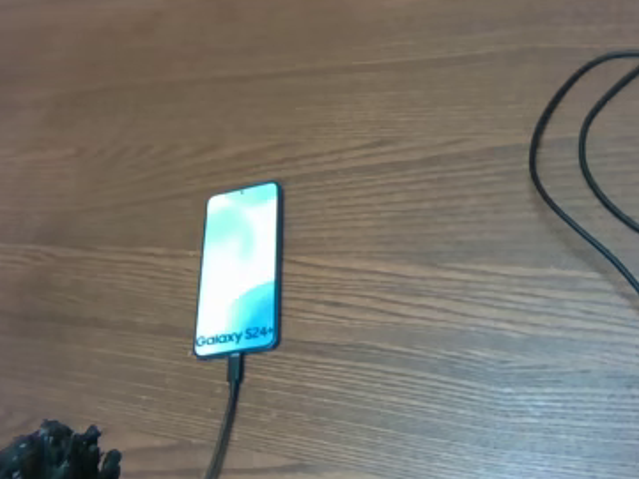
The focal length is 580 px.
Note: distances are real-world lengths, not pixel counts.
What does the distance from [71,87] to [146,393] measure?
1.411 feet

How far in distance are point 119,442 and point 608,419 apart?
0.375 meters

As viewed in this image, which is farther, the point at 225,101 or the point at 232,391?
the point at 225,101

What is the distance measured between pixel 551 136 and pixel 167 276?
1.188 feet

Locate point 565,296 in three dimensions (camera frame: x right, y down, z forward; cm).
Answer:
(17.8, 4.1, 40.0)

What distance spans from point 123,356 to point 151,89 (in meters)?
0.318

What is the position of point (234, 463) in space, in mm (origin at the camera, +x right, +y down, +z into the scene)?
(-63, 169, 437)

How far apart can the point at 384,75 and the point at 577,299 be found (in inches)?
11.38

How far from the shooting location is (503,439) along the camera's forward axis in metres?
0.373

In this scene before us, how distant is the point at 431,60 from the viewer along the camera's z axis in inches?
21.56

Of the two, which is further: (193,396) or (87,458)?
(193,396)

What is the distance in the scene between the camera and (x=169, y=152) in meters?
0.620

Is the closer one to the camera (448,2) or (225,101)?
(448,2)

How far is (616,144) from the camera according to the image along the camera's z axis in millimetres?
438

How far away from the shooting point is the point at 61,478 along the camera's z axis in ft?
0.287

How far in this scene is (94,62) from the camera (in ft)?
2.450

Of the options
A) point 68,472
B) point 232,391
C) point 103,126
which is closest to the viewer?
point 68,472

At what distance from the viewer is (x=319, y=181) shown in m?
0.530

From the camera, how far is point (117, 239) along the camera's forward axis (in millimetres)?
589

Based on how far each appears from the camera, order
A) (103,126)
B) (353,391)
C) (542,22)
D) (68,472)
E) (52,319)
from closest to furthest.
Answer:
(68,472) → (353,391) → (542,22) → (52,319) → (103,126)

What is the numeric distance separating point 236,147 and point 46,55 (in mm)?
372

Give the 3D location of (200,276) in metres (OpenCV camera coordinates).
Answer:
(-0.104, 0.033, 0.524)

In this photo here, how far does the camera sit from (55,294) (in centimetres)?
58.6
